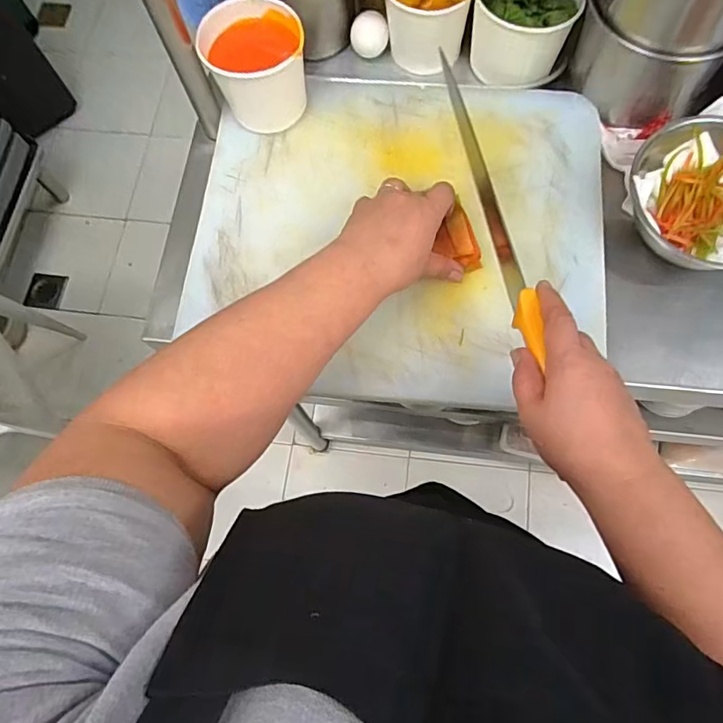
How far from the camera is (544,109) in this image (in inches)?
21.64

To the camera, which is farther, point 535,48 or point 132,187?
point 132,187

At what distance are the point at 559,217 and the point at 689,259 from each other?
0.122 m

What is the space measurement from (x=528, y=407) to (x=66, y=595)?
0.274m

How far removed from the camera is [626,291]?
508 millimetres

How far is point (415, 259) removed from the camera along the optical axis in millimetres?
414

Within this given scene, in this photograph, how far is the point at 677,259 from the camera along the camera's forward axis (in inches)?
18.47

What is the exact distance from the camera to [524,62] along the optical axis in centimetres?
55.5

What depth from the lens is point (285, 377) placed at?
13.61 inches

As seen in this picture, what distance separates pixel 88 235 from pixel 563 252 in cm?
153.7

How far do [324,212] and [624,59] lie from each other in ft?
1.052

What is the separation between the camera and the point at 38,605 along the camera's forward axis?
0.165 m

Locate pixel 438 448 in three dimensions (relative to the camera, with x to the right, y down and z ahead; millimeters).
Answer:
(186, 208, 1224)

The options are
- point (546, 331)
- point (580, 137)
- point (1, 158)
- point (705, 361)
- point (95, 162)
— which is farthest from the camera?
point (95, 162)

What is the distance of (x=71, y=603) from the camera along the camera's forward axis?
0.171 metres

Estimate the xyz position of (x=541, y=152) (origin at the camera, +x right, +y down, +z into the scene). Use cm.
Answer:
(18.1, -20.9, 52.6)

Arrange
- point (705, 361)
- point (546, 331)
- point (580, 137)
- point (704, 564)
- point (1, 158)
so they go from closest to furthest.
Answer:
1. point (704, 564)
2. point (546, 331)
3. point (705, 361)
4. point (580, 137)
5. point (1, 158)

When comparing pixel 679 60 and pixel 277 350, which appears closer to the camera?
pixel 277 350

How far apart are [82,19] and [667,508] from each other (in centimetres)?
254.9

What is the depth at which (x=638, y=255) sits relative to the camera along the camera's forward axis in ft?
1.692

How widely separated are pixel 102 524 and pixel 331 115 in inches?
18.93

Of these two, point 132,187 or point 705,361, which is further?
point 132,187

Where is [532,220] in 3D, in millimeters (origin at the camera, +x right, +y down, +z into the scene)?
(166, -135, 503)
